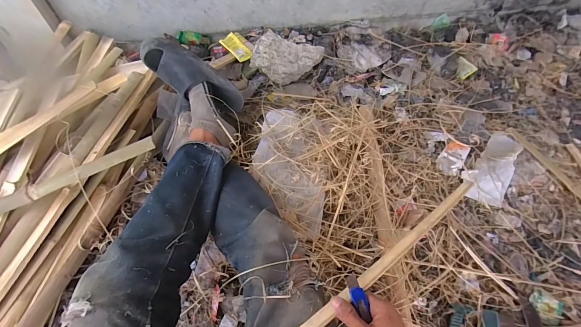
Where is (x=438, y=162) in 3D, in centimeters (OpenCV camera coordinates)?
(42.7, -0.3, 85.9)

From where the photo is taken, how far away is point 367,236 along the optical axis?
2.372 ft

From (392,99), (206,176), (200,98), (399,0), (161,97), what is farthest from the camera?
(399,0)

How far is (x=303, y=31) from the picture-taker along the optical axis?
1.13m

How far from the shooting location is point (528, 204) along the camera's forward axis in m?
0.81

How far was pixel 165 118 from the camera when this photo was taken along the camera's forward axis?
0.85m

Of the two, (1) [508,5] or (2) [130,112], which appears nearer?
(2) [130,112]

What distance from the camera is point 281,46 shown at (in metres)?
1.02

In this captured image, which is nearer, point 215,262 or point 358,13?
point 215,262

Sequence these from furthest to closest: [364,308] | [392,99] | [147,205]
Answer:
[392,99]
[147,205]
[364,308]

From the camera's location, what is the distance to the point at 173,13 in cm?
101.0

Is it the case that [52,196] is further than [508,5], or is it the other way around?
[508,5]

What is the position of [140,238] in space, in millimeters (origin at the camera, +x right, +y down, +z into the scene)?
(-253, 127, 505)

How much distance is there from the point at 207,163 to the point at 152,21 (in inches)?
25.56

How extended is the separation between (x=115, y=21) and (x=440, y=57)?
112.5 centimetres

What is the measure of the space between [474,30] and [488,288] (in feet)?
3.21

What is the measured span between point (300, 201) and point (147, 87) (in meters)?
0.53

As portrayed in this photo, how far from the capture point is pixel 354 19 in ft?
3.73

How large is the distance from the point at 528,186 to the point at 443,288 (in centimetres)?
39.7

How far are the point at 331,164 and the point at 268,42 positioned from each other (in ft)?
1.66

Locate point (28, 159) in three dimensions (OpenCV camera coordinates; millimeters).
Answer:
(-601, -8, 684)

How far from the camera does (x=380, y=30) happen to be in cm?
117.9

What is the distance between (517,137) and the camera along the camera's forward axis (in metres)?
0.92
